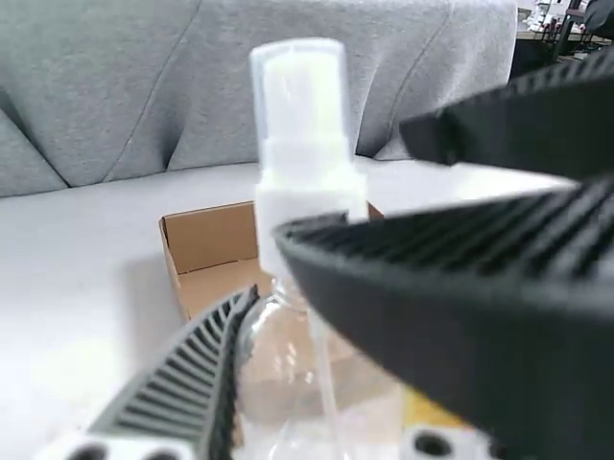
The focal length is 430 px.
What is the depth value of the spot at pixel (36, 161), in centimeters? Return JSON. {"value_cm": 45.2}
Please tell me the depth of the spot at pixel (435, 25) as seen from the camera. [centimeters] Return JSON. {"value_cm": 44.6}
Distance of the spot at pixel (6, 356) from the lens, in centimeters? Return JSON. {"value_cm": 28.1}
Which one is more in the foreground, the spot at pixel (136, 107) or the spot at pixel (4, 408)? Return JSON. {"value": "spot at pixel (4, 408)"}
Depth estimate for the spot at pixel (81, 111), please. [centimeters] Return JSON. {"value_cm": 42.0}
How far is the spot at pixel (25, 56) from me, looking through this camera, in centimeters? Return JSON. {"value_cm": 36.2}
